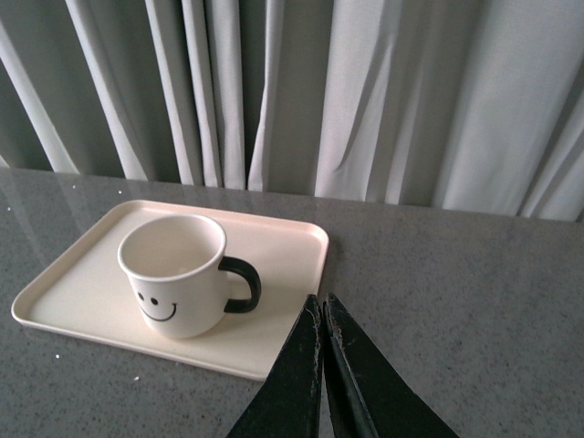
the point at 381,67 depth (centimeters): 40.6
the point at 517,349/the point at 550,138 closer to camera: point at 517,349
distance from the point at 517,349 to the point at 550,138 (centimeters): 26.2
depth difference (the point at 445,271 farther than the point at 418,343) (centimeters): 8.3
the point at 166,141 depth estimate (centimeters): 58.4
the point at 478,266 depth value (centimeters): 43.6
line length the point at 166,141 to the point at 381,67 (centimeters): 35.4
